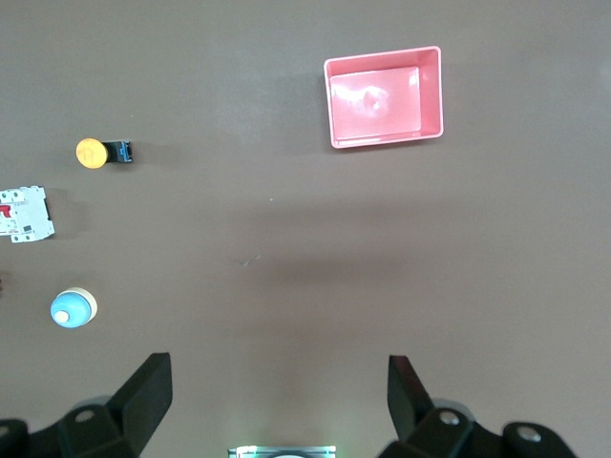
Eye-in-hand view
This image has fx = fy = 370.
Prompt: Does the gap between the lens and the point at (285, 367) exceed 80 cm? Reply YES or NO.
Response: NO

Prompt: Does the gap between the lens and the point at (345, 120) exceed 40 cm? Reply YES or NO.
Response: YES

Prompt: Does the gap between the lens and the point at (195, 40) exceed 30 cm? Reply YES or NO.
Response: YES

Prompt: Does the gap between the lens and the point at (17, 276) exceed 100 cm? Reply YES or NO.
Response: NO

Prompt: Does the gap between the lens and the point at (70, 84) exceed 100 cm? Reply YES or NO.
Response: NO

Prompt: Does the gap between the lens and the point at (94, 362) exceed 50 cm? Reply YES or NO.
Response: YES

